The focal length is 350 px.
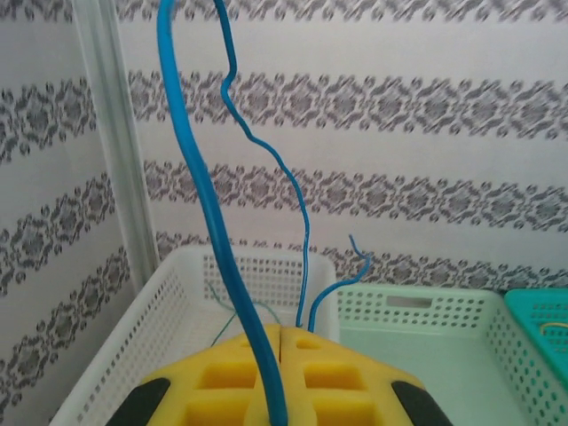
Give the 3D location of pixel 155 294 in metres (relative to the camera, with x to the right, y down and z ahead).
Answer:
(-0.173, 0.111, 0.493)

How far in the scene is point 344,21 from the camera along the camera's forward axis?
0.429 m

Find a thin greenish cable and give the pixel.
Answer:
[213,293]

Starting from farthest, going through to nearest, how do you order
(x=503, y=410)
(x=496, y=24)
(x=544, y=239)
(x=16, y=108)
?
(x=544, y=239) → (x=503, y=410) → (x=496, y=24) → (x=16, y=108)

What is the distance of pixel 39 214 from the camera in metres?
0.414

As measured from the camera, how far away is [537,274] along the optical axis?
538 mm

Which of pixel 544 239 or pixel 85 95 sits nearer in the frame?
pixel 85 95

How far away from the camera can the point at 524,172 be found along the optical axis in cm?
47.4

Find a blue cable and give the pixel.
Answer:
(205, 184)

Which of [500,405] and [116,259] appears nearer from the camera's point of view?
[500,405]

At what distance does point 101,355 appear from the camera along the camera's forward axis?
1.256 ft

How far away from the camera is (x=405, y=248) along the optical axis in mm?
557

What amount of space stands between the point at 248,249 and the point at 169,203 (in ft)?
0.507

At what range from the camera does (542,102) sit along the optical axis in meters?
0.433

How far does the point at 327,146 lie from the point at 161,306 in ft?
1.089

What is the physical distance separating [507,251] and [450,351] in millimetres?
175

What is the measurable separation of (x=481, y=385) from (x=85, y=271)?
1.877 feet

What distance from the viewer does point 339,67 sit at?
454 millimetres

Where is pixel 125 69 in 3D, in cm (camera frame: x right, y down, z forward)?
(-21.9, -21.0, 49.8)
